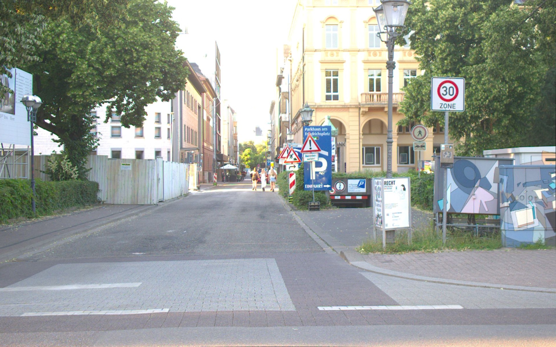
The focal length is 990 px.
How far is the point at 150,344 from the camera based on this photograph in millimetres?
8135

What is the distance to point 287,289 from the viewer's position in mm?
12255

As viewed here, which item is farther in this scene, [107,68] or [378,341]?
[107,68]

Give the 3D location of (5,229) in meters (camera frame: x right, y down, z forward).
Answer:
(-6.73, 1.46, 24.65)

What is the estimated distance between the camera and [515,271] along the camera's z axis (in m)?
13.9

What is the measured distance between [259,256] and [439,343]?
9330 millimetres

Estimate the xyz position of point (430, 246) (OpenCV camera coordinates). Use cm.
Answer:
(263, 129, 1697)

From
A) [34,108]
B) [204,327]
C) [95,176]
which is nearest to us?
[204,327]

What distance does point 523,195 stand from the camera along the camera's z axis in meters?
16.9

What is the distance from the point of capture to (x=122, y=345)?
815 centimetres

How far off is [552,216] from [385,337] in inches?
363

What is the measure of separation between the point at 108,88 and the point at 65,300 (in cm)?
2765

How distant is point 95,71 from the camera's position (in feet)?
122

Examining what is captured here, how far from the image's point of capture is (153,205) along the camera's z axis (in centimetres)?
4170

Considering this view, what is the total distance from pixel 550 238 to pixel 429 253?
213 cm

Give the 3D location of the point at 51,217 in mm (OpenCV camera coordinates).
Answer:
(-6977, 1454, 30762)

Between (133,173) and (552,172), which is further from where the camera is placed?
(133,173)

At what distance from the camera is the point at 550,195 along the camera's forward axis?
16879 mm

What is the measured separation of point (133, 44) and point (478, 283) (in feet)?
91.5

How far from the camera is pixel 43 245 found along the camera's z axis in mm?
20165

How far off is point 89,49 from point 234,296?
28.3 metres

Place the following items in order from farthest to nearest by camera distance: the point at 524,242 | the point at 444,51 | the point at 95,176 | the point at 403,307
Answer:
the point at 444,51 → the point at 95,176 → the point at 524,242 → the point at 403,307

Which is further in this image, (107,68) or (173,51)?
(173,51)
